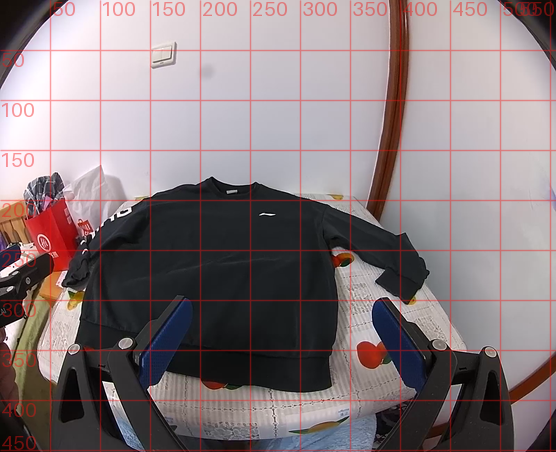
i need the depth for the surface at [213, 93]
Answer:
Approximately 0.535 m
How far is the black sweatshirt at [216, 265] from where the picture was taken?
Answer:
Approximately 0.408 m
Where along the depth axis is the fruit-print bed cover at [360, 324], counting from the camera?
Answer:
Approximately 0.349 m
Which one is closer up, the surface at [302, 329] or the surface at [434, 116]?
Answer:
The surface at [302, 329]
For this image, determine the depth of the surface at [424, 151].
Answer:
Approximately 0.525 m
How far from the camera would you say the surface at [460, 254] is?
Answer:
Approximately 0.424 m
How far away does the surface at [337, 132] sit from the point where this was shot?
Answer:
Approximately 0.662 m
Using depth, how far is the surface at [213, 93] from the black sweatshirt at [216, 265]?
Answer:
Approximately 0.523 m
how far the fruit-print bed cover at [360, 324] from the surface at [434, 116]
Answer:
Approximately 0.605 m
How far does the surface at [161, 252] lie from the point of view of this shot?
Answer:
Approximately 0.434 m
